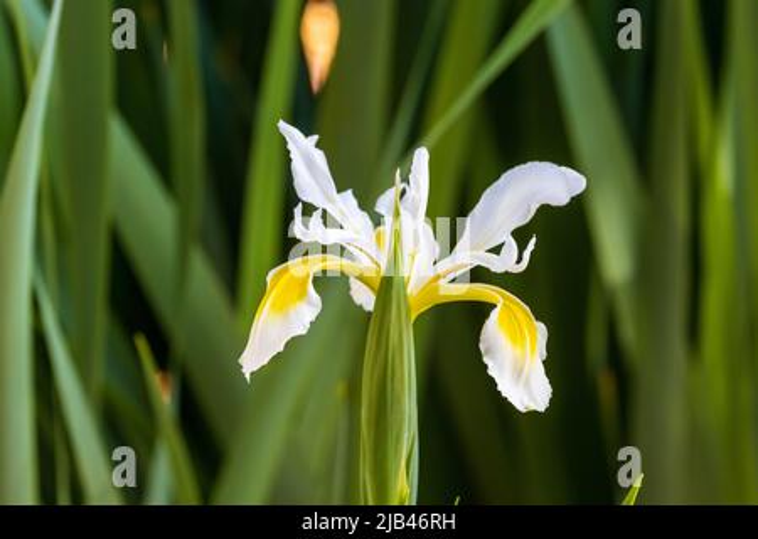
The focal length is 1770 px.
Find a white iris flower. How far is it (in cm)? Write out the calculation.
Location: (418, 260)
Opposite edges: (273, 270), (519, 270)
Size in pixels = 519 − 273 = 246 px
Actual size ≈ 6.9 cm
Distance = focal length × actual size ÷ size in pixels = 1770 × 6.9 ÷ 246 = 49.6 cm
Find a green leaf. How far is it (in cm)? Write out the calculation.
Location: (159, 273)
Opposite edges: (112, 118), (233, 432)
Size in pixels = √((233 − 112)² + (432 − 118)²) = 337 px
Actual size ≈ 15.1 cm
Distance = focal length × actual size ÷ size in pixels = 1770 × 15.1 ÷ 337 = 79.3 cm
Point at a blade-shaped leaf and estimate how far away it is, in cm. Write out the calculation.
Location: (76, 410)
Opposite edges: (37, 277), (105, 502)
Size in pixels = √((105 − 37)² + (502 − 277)²) = 235 px
Actual size ≈ 9.9 cm
Distance = focal length × actual size ÷ size in pixels = 1770 × 9.9 ÷ 235 = 74.6 cm
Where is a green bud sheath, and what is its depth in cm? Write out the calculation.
Location: (388, 396)
Opposite edges: (388, 504), (395, 234)
Size in pixels = √((395 − 388)² + (504 − 234)²) = 270 px
Actual size ≈ 7.2 cm
Distance = focal length × actual size ÷ size in pixels = 1770 × 7.2 ÷ 270 = 47.2 cm
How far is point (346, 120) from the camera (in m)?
0.795
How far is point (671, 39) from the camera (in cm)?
82.3
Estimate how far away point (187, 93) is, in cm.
75.4
